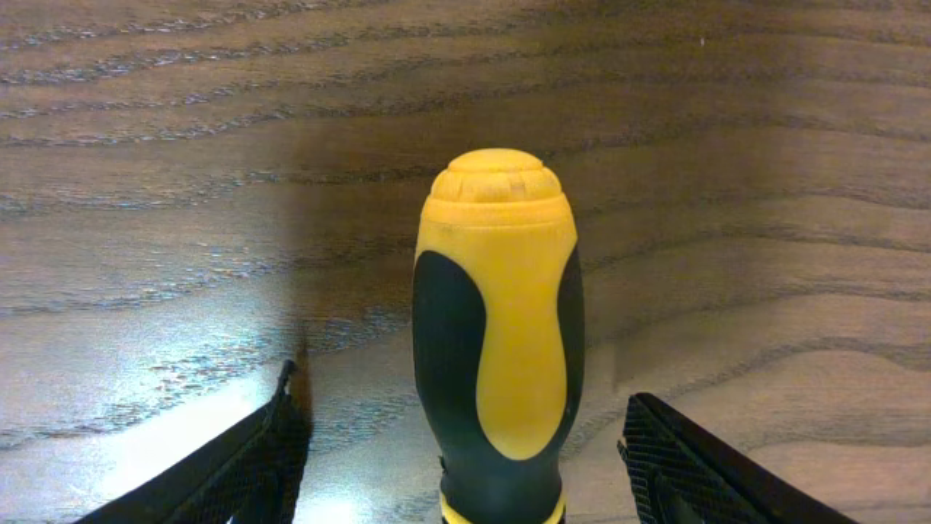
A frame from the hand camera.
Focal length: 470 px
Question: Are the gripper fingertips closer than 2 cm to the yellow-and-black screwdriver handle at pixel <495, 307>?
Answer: nope

